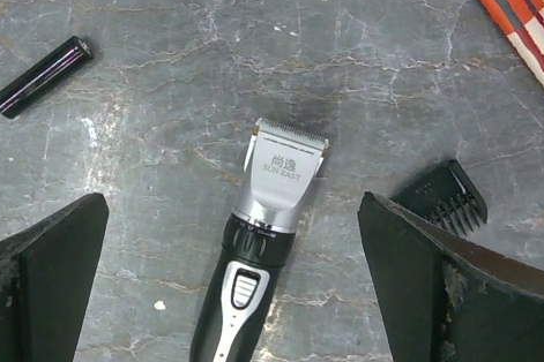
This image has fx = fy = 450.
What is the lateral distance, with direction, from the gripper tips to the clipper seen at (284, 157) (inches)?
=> Should be 1.1in right.
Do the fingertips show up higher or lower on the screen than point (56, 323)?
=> In the photo, the fingertips appear higher than point (56, 323).
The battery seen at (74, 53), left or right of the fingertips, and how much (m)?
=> 0.097m left, roughly.
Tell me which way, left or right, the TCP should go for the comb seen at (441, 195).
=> Easy: right.
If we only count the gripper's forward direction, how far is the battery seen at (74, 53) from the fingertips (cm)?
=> That'd be 13.9cm.
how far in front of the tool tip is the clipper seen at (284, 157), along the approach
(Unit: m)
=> 0.079m ahead.
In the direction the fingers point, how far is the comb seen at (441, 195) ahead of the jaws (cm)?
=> 7.1cm along the approach axis.
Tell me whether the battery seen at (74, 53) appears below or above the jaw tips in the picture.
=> In the picture, the battery seen at (74, 53) is above the jaw tips.
